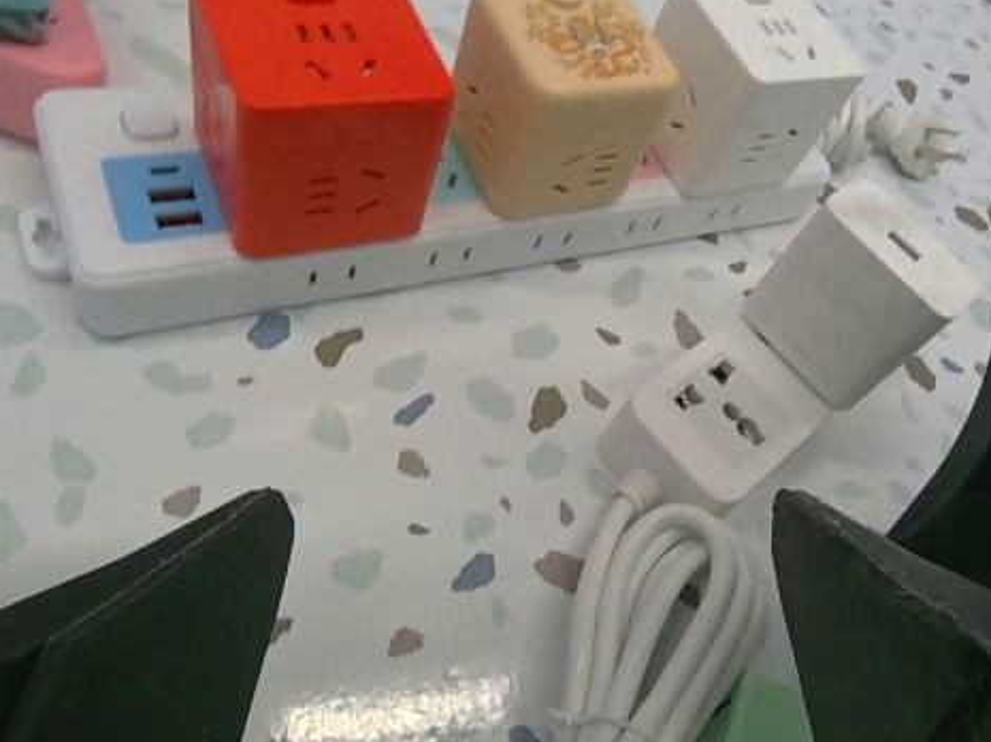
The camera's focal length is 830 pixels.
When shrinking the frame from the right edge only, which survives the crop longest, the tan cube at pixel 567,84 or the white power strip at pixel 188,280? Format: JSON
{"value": "the white power strip"}
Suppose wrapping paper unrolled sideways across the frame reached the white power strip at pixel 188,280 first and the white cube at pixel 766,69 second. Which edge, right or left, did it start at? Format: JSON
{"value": "left"}
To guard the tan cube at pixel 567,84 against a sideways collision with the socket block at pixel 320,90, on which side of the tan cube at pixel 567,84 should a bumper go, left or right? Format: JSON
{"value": "left"}
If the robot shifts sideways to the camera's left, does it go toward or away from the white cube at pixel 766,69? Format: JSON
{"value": "away from"}
